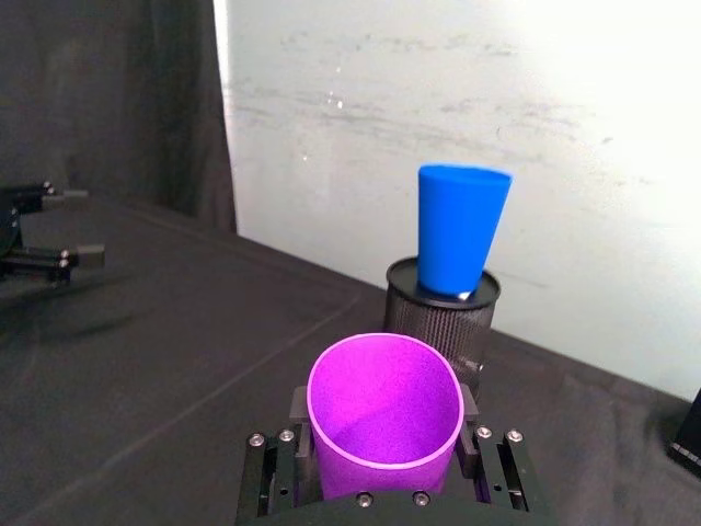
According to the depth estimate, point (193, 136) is 36.8 inches from the camera.
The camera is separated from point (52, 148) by 29.3 inches.
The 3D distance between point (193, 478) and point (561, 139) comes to 23.7 inches.
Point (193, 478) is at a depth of 10.3 inches.
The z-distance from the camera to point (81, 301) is 17.5 inches.
